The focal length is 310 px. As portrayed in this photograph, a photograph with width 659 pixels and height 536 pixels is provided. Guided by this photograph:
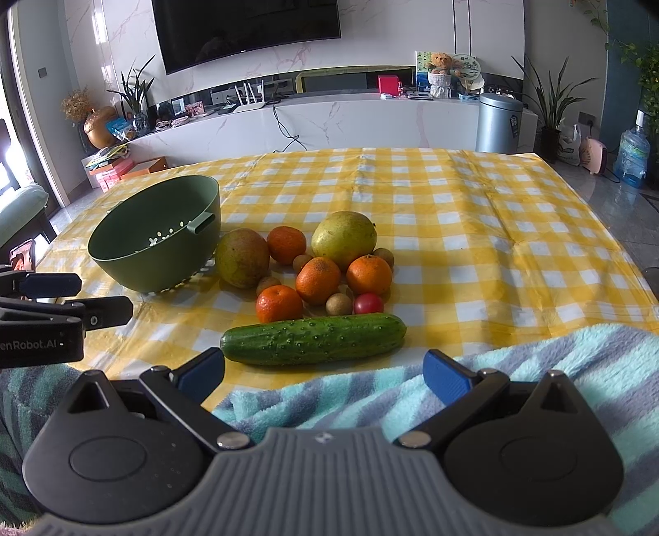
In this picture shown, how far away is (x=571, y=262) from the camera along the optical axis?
302mm

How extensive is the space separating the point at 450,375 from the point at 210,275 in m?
0.32

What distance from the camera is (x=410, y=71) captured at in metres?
1.56

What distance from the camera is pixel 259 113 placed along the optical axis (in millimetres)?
1629

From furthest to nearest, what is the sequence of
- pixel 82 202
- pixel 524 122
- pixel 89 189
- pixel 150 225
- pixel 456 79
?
pixel 89 189 → pixel 82 202 → pixel 456 79 → pixel 524 122 → pixel 150 225

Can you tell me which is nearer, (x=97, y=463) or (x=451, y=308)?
(x=97, y=463)

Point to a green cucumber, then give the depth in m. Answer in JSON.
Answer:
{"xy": [313, 339], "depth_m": 0.237}

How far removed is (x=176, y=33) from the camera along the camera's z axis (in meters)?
1.36

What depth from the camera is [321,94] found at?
1706mm

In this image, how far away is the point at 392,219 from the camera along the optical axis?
40.9cm

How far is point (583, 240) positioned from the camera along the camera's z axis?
0.33m

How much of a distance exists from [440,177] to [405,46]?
1577 mm

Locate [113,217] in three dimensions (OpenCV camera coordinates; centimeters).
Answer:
(-31.3, -8.9, 37.3)

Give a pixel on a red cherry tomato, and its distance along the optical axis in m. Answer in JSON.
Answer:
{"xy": [368, 303], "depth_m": 0.273}

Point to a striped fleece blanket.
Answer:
[535,370]

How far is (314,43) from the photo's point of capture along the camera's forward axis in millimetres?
1496

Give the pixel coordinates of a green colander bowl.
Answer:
[161,239]

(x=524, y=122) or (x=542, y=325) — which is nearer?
(x=542, y=325)

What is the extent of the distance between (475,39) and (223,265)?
2031 millimetres

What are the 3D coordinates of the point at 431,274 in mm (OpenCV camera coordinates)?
(115, -3, 321)

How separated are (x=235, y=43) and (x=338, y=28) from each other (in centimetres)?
64.2
